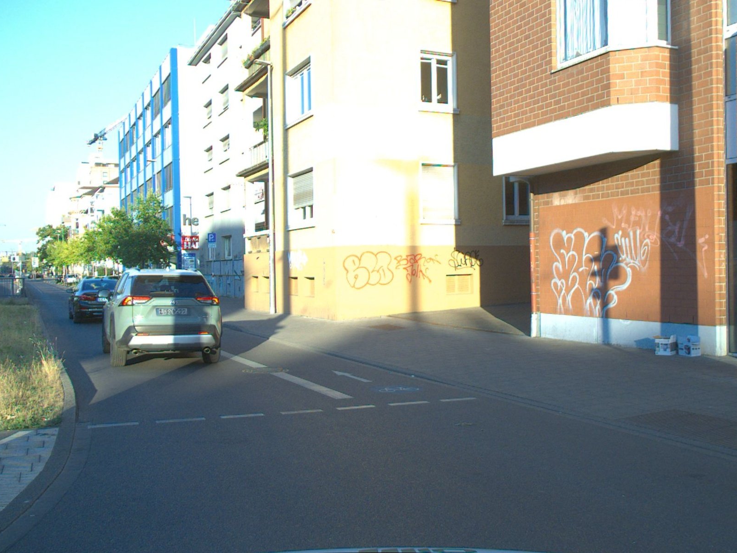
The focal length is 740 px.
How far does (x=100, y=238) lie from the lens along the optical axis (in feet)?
211

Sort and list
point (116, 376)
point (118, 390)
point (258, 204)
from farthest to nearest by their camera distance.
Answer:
point (258, 204) → point (116, 376) → point (118, 390)

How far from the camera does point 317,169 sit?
2345cm

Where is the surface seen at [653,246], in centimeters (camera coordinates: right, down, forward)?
(500, -50, 1298)

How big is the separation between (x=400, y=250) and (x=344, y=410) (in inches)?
572

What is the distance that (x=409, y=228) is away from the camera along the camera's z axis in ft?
75.4

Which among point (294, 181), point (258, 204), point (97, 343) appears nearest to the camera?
point (97, 343)

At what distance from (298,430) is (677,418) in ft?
12.8

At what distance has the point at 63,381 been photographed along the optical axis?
993 centimetres

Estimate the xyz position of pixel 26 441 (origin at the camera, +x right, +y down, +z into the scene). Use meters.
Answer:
(-3.15, 1.45, 6.88)

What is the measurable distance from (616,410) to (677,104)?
6.41 m

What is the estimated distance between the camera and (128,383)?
1063 cm

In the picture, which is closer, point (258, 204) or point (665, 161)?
point (665, 161)

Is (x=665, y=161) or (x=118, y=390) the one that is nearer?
(x=118, y=390)

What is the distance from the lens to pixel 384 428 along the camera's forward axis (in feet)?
24.8

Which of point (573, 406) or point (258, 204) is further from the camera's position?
point (258, 204)

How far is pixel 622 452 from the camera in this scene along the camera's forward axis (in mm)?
6410

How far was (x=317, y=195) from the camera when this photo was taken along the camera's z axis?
77.2ft

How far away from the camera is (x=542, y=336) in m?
15.3

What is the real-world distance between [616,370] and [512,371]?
4.90 ft

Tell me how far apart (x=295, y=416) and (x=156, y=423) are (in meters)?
1.46

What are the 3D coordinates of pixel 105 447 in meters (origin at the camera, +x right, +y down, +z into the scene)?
(-2.36, 1.45, 6.70)

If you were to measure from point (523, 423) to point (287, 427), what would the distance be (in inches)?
94.4
